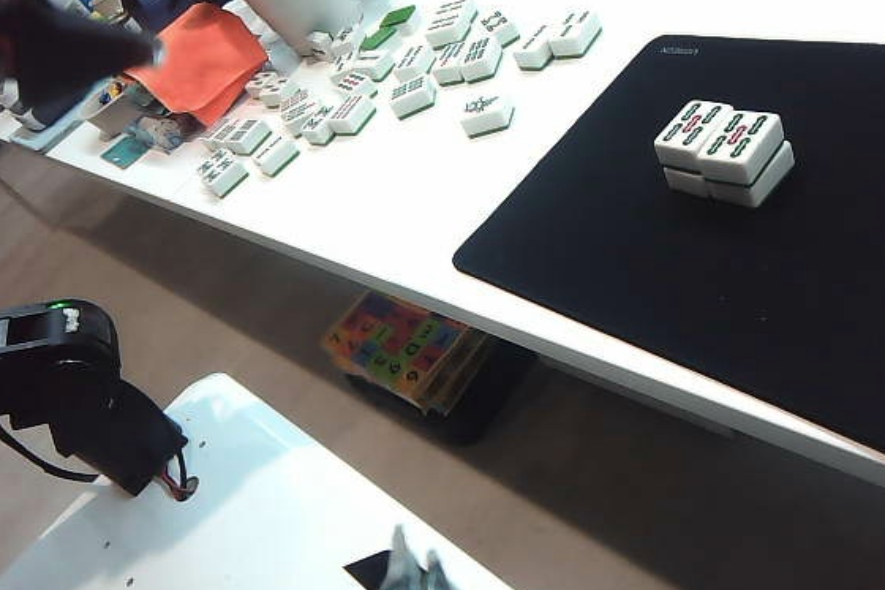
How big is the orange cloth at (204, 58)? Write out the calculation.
Real size: about 16.3 cm
Endpoints: (164, 107), (239, 17)
Size in the image = sqrt((239 - 164)^2 + (107 - 17)^2) = 117 px
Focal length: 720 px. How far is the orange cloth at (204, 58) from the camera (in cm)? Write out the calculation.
Distance from the camera = focal length * real size / size in the image = 720 * 16.3 / 117 = 100.3 cm
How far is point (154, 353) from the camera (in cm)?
216.9
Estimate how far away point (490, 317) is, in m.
0.50
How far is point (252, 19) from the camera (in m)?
1.23
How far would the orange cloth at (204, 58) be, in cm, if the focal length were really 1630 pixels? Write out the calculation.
Distance from the camera = focal length * real size / size in the image = 1630 * 16.3 / 117 = 227.1 cm
